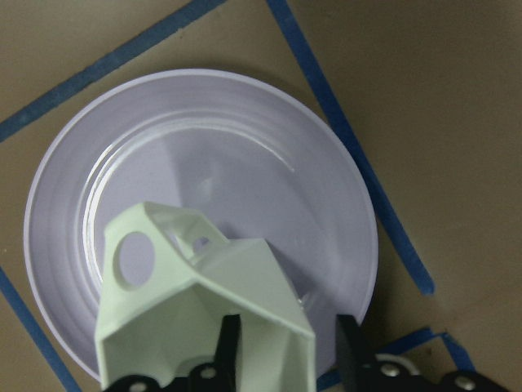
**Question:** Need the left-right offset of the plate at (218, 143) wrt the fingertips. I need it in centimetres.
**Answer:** Left 3.9 cm

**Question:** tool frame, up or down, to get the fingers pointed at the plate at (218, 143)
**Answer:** Up

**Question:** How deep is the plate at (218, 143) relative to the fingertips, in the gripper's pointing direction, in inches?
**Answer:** 2.8 in

